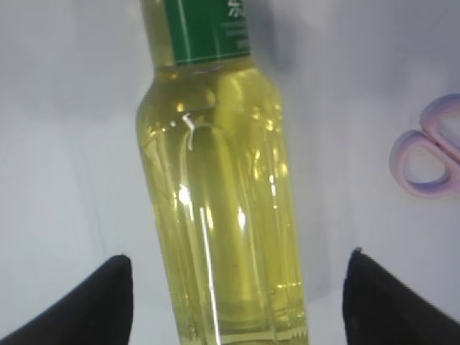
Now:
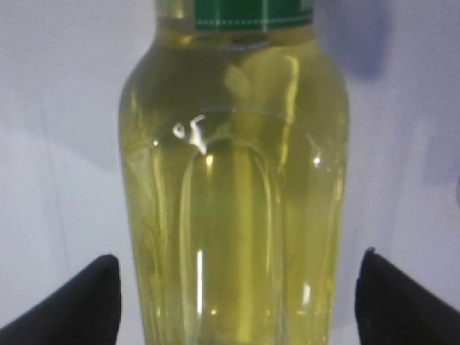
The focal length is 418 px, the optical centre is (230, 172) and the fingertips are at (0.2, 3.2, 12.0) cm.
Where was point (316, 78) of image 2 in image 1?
[257, 86]
